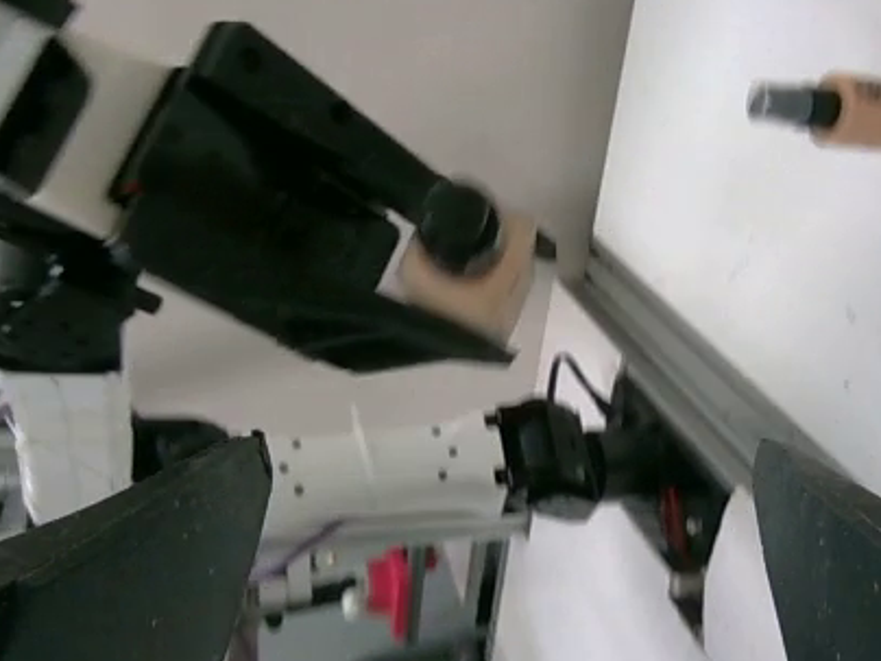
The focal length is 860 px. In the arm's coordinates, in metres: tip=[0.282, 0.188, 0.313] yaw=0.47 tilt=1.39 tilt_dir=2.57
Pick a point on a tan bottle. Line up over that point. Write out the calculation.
Tan bottle: pixel (849, 112)
Where the gripper would land: right of the picture
Offset right in the picture: about -0.187 m
Offset up in the picture: about 0.176 m
Picture right, in the arm's axes = (cos(yaw), sin(yaw)) = (cos(0.47), sin(0.47)) = (0.892, 0.453)
Picture up, in the arm's axes = (-sin(yaw), cos(yaw)) = (-0.453, 0.892)
Move = offset right * picture right + offset up * picture up = -0.187 * (0.892, 0.453) + 0.176 * (-0.453, 0.892) = (-0.247, 0.072) m
Goal = tip + move = (0.282, 0.188) + (-0.247, 0.072) = (0.035, 0.260) m
Length of the move = sqrt((-0.247)^2 + 0.072^2) = 0.257 m
Lined up before moving (within 0.02 m)? 0.257 >= 0.02, so no
